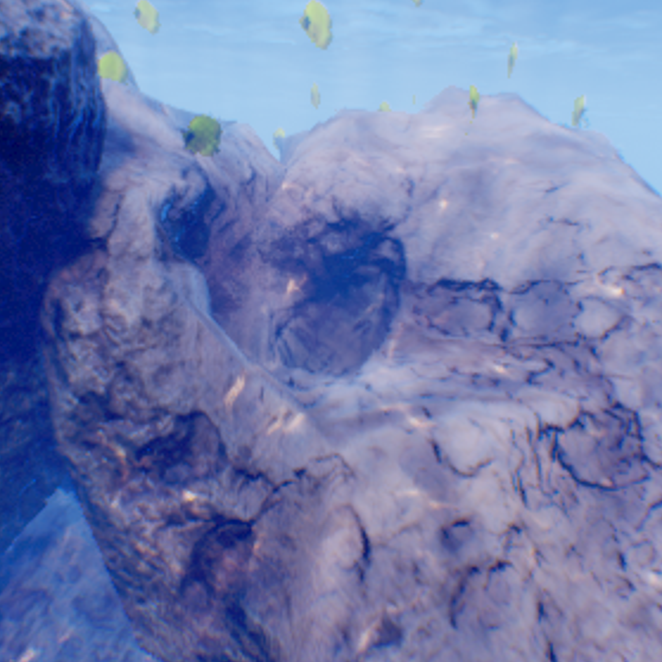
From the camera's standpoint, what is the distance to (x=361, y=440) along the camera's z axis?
5948mm

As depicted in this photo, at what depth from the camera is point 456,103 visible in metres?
8.70

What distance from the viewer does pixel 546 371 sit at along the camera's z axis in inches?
256

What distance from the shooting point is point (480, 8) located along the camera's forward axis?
29162mm

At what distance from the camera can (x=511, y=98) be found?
9.29m

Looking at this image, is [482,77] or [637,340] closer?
[637,340]

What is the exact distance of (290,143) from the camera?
10794mm

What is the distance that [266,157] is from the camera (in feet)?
26.3

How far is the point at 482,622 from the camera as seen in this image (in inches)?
216

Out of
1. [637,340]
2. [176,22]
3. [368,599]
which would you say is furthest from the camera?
[176,22]

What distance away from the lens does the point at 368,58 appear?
4244cm

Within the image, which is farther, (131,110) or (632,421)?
(131,110)

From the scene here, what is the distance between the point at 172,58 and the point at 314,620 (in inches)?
1786

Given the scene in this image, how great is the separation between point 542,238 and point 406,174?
59.2 inches

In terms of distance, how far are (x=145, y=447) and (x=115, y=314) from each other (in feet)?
3.58

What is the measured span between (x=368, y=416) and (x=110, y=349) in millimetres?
2068

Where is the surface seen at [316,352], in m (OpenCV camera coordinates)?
(-0.19, 0.17, 8.17)

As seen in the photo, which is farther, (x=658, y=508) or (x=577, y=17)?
(x=577, y=17)

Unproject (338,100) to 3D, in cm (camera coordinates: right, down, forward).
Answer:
(50, -2131, 6742)

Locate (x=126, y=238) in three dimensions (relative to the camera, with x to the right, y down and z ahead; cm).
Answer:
(-160, -75, 575)

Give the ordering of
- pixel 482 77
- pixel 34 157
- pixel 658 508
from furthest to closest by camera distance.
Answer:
pixel 482 77, pixel 658 508, pixel 34 157

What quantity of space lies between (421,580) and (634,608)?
1.47m

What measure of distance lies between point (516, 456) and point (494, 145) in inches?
145
